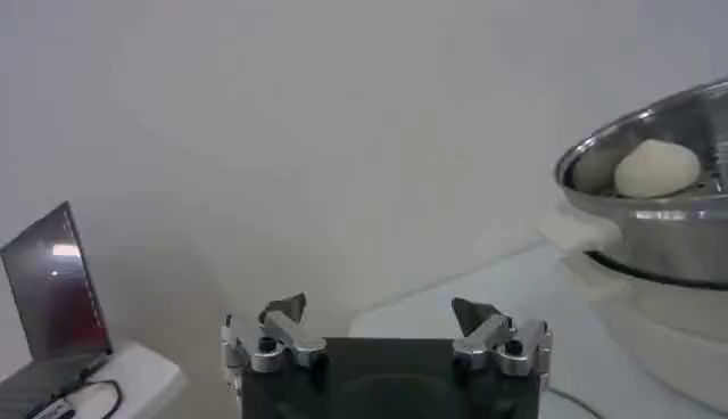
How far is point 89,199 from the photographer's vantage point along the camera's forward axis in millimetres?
804

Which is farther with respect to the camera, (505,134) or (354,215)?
(354,215)

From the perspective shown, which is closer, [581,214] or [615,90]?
[581,214]

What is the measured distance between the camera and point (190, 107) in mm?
715

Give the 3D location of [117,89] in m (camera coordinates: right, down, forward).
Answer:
(-0.474, -0.234, 0.724)

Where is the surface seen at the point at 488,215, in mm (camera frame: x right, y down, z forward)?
(239, 11, 705)

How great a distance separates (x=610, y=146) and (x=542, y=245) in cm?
29.1

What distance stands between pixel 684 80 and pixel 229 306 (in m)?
0.943

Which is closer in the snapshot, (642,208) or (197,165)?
(642,208)

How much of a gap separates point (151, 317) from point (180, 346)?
0.098 m

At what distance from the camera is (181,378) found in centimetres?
44.2

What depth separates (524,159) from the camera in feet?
2.175

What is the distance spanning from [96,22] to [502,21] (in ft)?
2.374

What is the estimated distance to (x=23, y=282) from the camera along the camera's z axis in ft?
2.543

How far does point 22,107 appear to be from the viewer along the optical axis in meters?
0.761

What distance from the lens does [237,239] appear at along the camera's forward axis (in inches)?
31.05

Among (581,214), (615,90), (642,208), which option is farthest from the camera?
(615,90)

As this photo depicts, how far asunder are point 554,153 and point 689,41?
0.239 m

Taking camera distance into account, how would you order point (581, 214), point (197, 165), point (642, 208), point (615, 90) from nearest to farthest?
point (642, 208), point (581, 214), point (615, 90), point (197, 165)

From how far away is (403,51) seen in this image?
633mm

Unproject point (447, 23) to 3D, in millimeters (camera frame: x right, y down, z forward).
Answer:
(140, -303, 608)

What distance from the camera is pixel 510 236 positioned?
0.713m

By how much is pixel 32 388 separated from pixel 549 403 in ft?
2.553
